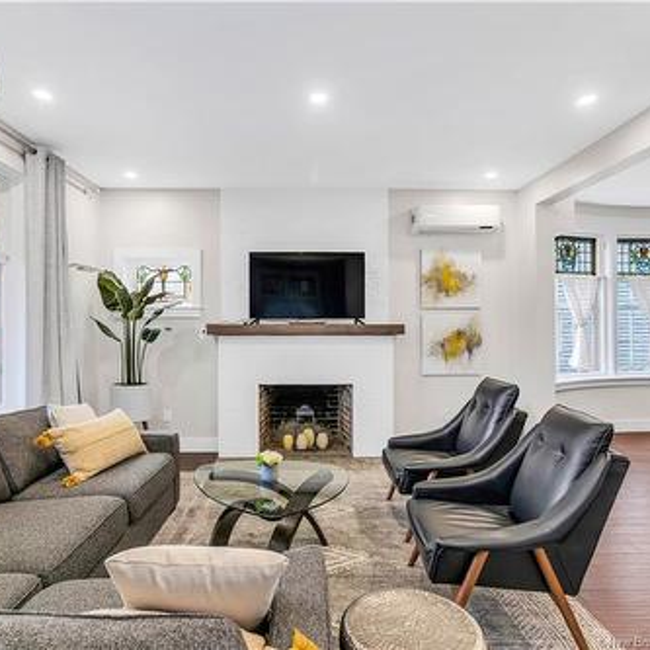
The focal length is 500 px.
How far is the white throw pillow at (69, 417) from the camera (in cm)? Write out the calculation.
Opposite edges: (48, 416), (96, 414)
Actual span ~ 30.2 cm
Apparent span = sqrt((96 - 48)**2 + (416 - 414)**2) = 48 px
Depth = focal length * actual span / apparent span = 500 * 30.2 / 48 = 314.6 cm
